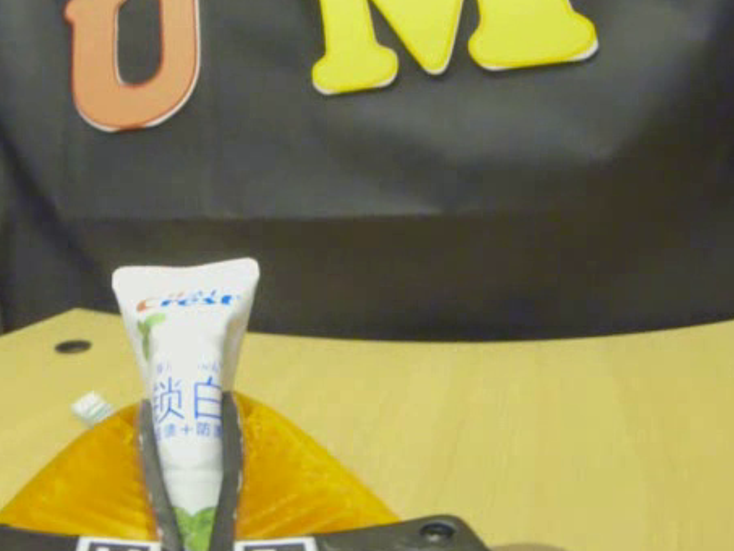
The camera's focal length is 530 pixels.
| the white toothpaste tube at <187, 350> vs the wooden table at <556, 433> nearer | white toothpaste tube |
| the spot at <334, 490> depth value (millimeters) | 103 |
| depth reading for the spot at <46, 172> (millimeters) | 843 |
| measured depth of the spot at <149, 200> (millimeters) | 776 |
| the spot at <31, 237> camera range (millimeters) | 901 |
